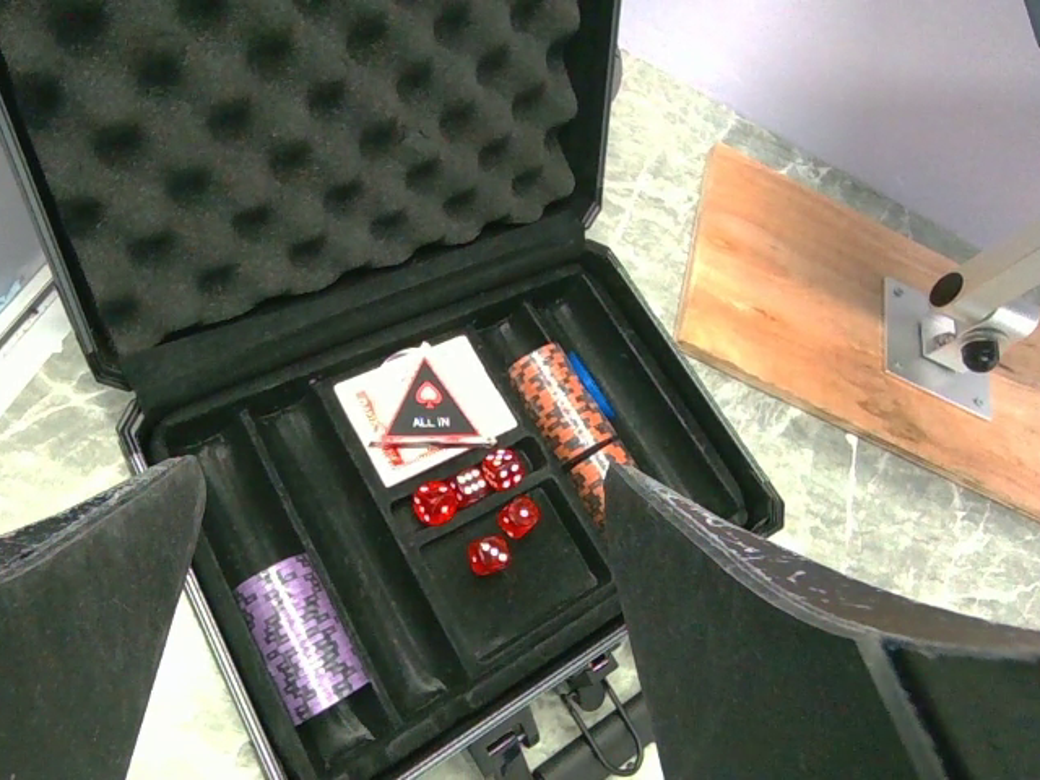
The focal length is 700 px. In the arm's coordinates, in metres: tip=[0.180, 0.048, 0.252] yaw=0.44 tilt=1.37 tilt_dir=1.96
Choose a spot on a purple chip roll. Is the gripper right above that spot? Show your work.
Purple chip roll: pixel (299, 634)
Going straight down, the gripper lands at: (291, 623)
Offset right in the image: about 0.004 m
Offset up in the image: about -0.004 m
Image right, in the arm's axes = (cos(yaw), sin(yaw)) = (cos(0.44), sin(0.44)) = (0.905, 0.426)
Image up, in the arm's axes = (-sin(yaw), cos(yaw)) = (-0.426, 0.905)
Move = offset right * image right + offset up * image up = 0.004 * (0.905, 0.426) + (-0.004) * (-0.426, 0.905) = (0.005, -0.002) m
New position = tip + move = (0.180, 0.048) + (0.005, -0.002) = (0.185, 0.046) m
Distance to move = sqrt(0.005^2 + (-0.002)^2) = 0.005 m
Lined up (within 0.02 m)? 0.005 < 0.02, so yes
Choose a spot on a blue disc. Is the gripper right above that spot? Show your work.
Blue disc: pixel (576, 364)
Going straight down, the gripper lands at: (291, 623)
Offset right in the image: about 0.162 m
Offset up in the image: about 0.169 m
Image right, in the arm's axes = (cos(yaw), sin(yaw)) = (cos(0.44), sin(0.44)) = (0.905, 0.426)
Image up, in the arm's axes = (-sin(yaw), cos(yaw)) = (-0.426, 0.905)
Move = offset right * image right + offset up * image up = 0.162 * (0.905, 0.426) + 0.169 * (-0.426, 0.905) = (0.075, 0.222) m
New position = tip + move = (0.180, 0.048) + (0.075, 0.222) = (0.255, 0.270) m
Distance to move = sqrt(0.075^2 + 0.222^2) = 0.234 m
Lined up (within 0.02 m)? 0.234 >= 0.02, so no
